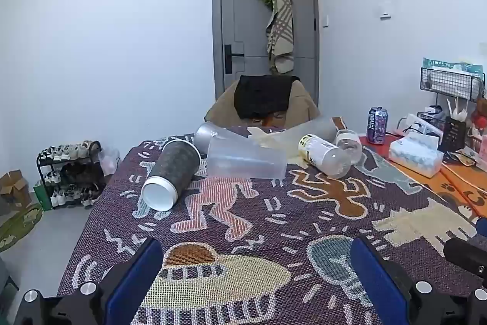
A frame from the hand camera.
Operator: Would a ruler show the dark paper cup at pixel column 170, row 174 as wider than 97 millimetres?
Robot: No.
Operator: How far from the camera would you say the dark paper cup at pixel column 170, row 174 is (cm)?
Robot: Approximately 38.3 centimetres.
